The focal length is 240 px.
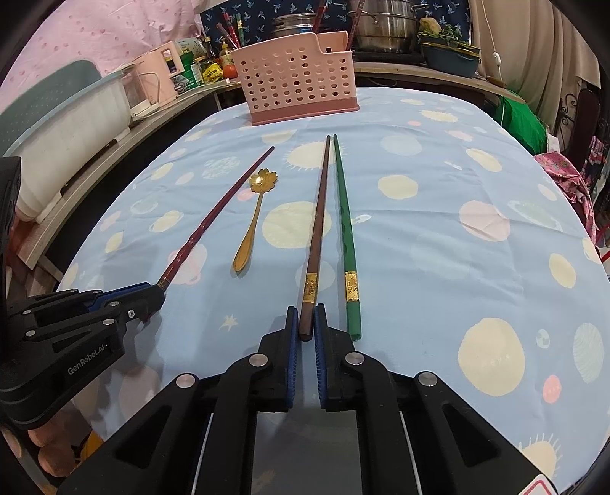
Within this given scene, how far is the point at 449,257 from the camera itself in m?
0.133

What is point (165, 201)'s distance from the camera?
246 mm

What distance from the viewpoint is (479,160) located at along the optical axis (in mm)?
195

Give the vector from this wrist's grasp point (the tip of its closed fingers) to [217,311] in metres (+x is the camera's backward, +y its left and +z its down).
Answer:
(-0.011, 0.058, -0.001)

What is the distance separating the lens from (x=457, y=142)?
0.728 feet

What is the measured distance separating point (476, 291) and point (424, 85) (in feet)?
2.747

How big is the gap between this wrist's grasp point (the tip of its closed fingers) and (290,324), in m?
0.029

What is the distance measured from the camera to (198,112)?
61.9 cm

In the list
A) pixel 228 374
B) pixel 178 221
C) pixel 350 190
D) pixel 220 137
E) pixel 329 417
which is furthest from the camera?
pixel 220 137

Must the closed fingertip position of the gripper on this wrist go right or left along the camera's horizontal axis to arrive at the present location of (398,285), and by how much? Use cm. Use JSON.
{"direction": "right", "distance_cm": 5.3}

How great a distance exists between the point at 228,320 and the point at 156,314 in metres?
0.065

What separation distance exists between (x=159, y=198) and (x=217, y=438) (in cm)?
29.8

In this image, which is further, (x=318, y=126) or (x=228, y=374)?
(x=318, y=126)

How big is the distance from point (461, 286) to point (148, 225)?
0.968 ft

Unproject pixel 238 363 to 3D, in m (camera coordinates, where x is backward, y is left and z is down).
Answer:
(-0.072, 0.023, 0.036)

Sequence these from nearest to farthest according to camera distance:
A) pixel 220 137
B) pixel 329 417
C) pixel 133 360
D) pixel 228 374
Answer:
pixel 228 374, pixel 329 417, pixel 133 360, pixel 220 137

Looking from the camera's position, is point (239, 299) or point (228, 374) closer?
point (228, 374)

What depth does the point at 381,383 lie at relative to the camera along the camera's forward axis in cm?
6.2

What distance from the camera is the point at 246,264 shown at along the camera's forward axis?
0.527 ft

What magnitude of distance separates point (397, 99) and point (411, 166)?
27.2 cm

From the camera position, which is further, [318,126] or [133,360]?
[318,126]

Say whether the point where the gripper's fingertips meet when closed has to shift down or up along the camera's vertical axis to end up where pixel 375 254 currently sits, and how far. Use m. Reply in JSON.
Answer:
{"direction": "up", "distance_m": 0.037}

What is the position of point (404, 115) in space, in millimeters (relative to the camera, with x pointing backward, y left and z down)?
(-287, -147, -210)

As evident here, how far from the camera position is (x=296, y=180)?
214 mm

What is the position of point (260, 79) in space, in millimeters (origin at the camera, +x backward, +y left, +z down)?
(-288, 73, -277)

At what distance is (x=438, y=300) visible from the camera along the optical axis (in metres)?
0.118

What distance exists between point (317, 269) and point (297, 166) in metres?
0.130
